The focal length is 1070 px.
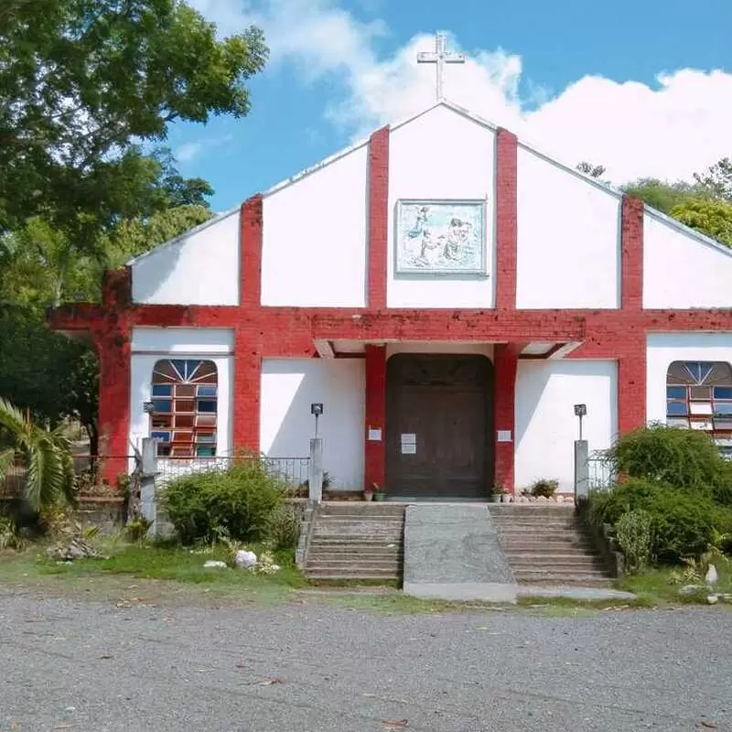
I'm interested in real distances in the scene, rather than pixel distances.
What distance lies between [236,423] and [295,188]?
461 cm

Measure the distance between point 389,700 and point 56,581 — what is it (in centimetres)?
798

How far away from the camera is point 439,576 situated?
573 inches

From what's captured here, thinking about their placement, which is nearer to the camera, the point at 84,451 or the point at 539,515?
the point at 539,515

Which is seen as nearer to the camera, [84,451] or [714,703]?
[714,703]

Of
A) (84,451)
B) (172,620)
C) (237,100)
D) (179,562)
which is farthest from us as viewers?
(84,451)

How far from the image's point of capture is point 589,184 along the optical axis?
66.8 feet

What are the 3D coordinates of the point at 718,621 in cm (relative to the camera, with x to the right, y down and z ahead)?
(404, 293, 1222)

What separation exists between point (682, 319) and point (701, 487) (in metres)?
4.68

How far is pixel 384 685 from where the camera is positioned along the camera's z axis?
838 cm

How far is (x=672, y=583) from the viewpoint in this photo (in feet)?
47.8

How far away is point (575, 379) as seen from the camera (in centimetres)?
2031

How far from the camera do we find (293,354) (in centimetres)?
2012

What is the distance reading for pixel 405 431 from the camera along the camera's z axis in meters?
20.5

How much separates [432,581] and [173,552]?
435cm

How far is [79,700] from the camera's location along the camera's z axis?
7.70 metres

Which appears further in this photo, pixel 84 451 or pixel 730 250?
pixel 84 451

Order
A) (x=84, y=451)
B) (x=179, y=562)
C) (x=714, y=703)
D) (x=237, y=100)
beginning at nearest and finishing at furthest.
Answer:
1. (x=714, y=703)
2. (x=179, y=562)
3. (x=237, y=100)
4. (x=84, y=451)

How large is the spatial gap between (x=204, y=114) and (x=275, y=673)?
12954 millimetres

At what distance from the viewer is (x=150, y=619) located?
11641mm

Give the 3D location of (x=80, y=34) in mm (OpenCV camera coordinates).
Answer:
(-4957, -5768, 18531)

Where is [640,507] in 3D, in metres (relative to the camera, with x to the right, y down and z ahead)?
(4.03, 2.08, 15.67)

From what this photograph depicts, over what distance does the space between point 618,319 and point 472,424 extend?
3394 millimetres
